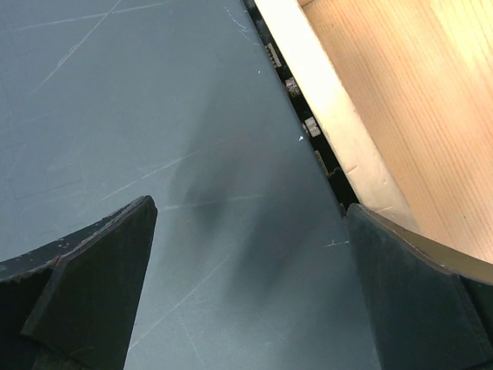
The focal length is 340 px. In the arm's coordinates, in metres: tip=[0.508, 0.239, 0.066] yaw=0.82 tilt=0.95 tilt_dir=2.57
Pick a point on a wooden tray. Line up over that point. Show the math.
Wooden tray: pixel (420, 33)
Spot straight below the gripper: (252, 210)
Offset right in the picture ≈ 0.082 m
Offset up in the picture ≈ 0.091 m
Picture right, in the arm's axes = (cos(yaw), sin(yaw)) = (cos(0.82), sin(0.82)) = (0.682, 0.731)
Picture up, in the arm's axes = (-sin(yaw), cos(yaw)) = (-0.731, 0.682)
Move = offset right * picture right + offset up * picture up = 0.082 * (0.682, 0.731) + 0.091 * (-0.731, 0.682) = (-0.011, 0.122) m
New position = tip + move = (0.508, 0.239) + (-0.011, 0.122) = (0.497, 0.361) m
Length of the move = sqrt((-0.011)^2 + 0.122^2) = 0.122 m
Already lined up (within 0.02 m)? 0.122 >= 0.02, so no
